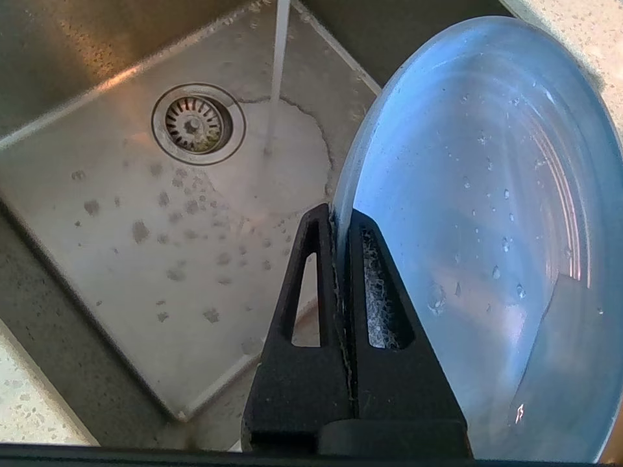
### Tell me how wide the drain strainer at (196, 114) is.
0.124 metres

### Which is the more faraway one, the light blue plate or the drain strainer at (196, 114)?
The drain strainer

